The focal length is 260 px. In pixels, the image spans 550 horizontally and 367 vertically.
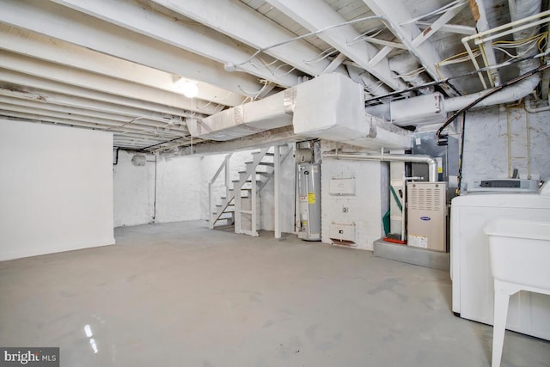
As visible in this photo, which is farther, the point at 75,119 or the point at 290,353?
the point at 75,119

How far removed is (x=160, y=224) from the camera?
283 inches

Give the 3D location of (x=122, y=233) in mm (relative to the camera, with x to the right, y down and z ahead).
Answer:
(-3496, 1142, 5875)

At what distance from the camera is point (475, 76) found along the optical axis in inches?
113

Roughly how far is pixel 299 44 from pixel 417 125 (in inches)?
94.6

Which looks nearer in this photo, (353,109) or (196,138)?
(353,109)

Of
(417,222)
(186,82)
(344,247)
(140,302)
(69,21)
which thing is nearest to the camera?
(69,21)

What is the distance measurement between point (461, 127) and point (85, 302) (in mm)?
4895

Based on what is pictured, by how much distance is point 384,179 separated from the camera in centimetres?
412

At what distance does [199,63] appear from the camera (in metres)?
2.46

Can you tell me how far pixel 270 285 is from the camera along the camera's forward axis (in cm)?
264

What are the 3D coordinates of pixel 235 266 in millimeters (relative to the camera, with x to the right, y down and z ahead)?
(-510, 1064, 3271)

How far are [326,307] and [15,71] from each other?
385cm

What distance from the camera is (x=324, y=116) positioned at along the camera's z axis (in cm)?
213

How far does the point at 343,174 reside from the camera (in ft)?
14.3

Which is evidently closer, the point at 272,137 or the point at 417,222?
the point at 417,222

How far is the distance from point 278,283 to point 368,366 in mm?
1341

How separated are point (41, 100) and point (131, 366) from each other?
349 cm

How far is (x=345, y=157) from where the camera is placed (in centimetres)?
411

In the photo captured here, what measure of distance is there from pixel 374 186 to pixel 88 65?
382cm

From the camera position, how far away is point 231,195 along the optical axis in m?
5.80

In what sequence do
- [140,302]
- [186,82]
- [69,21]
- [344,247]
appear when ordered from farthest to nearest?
1. [344,247]
2. [186,82]
3. [140,302]
4. [69,21]

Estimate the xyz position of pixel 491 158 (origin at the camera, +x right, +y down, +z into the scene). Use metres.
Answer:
(2.87, -0.33, 3.39)
